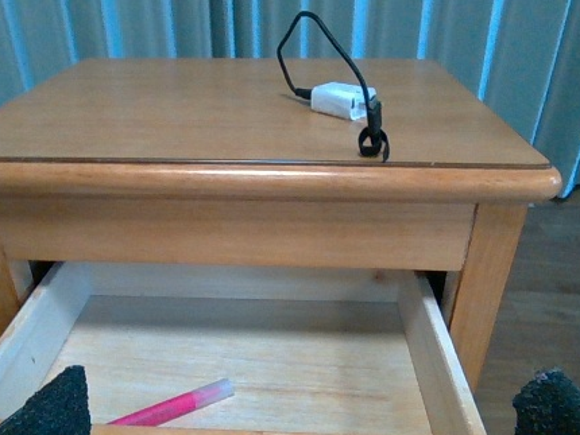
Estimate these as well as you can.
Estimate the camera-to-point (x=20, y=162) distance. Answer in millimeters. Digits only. 385
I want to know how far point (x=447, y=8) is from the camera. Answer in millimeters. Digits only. 1369
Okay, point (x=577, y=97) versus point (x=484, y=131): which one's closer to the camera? point (x=484, y=131)
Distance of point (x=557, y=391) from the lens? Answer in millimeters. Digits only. 92
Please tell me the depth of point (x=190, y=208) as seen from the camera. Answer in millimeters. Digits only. 403
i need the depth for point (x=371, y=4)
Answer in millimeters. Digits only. 1367
